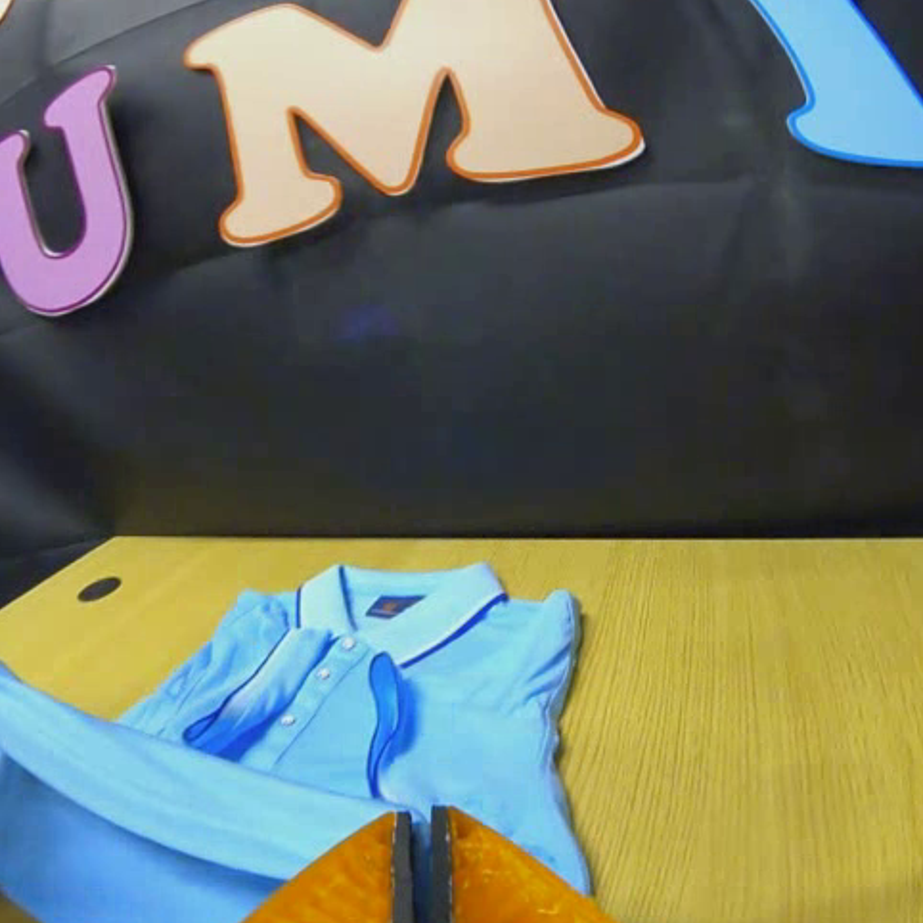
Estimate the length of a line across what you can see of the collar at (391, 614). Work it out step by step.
True span ≈ 14.3 cm
Edges: (297, 616), (479, 614)
Apparent span = √((479 - 297)² + (616 - 614)²) = 182 px
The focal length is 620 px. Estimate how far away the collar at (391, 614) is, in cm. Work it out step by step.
Depth = focal length · true span / apparent span = 620 · 14.3 / 182 = 48.7 cm
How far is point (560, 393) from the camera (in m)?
0.473
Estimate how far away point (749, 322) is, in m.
0.392
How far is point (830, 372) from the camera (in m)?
0.388
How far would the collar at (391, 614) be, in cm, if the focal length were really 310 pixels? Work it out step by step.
Depth = focal length · true span / apparent span = 310 · 14.3 / 182 = 24.4 cm
